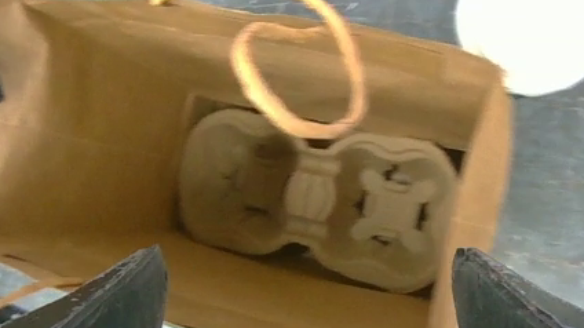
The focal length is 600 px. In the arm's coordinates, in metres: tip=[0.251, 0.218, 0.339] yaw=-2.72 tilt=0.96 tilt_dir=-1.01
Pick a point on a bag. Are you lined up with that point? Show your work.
Bag: pixel (55, 190)
Spot straight below the gripper: (390, 239)
Error right in the picture ~ -0.156 m
Error up in the picture ~ 0.027 m
Picture right, in the arm's axes = (cos(yaw), sin(yaw)) = (cos(-2.72), sin(-2.72)) = (-0.912, -0.409)
Picture up, in the arm's axes = (-sin(yaw), cos(yaw)) = (0.409, -0.912)
Move = error right * picture right + error up * picture up = -0.156 * (-0.912, -0.409) + 0.027 * (0.409, -0.912) = (0.153, 0.039) m
Goal = tip + move = (0.251, 0.218) + (0.153, 0.039) = (0.404, 0.257) m
Distance to move = sqrt(0.153**2 + 0.039**2) = 0.158 m
Lined up (within 0.02 m)? 0.158 >= 0.02, so no
